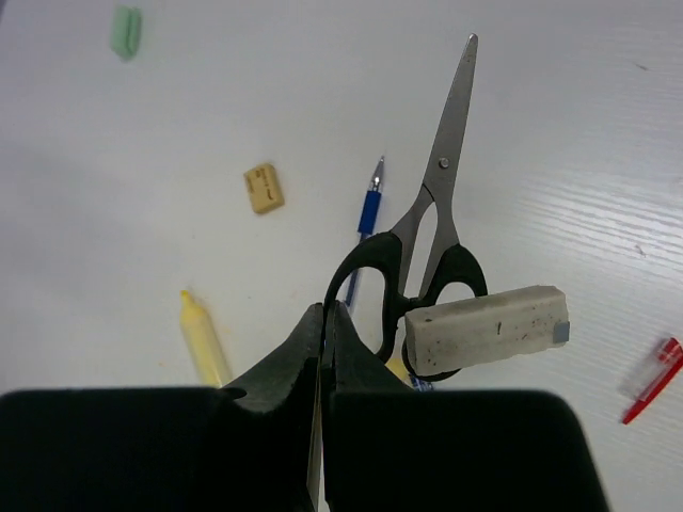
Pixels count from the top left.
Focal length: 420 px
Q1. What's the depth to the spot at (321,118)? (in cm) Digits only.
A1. 31.0

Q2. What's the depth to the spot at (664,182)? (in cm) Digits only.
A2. 22.7

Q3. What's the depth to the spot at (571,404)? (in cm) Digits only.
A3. 23.2

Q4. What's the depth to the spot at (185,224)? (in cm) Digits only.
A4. 34.8

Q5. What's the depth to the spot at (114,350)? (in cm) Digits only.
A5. 36.3

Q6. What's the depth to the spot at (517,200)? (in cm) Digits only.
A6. 25.4

